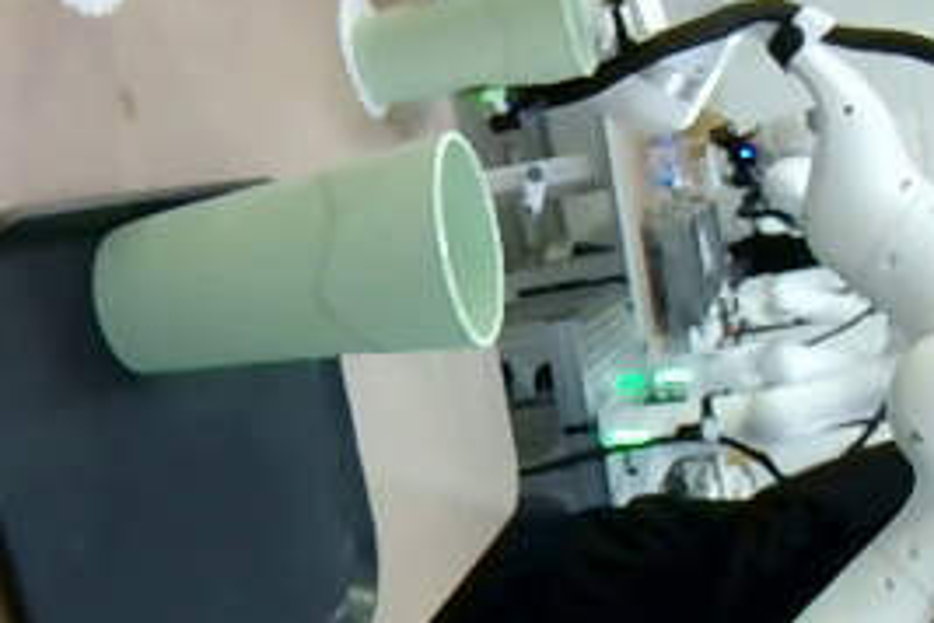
**Move the black tray at (x=180, y=519), not the camera: which way, horizontally, gets it centred in the image?**
right

**Toward which side of the frame must the mint cup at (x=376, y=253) be moved to get to the black tray at (x=180, y=519)? Say left or right.**
left

**When the black tray at (x=180, y=519) is moved to the mint cup, is the motion up or down in the image?**
up

**Is the mint cup narrow enough to fit between fingers that open to 20 centimetres?**
yes

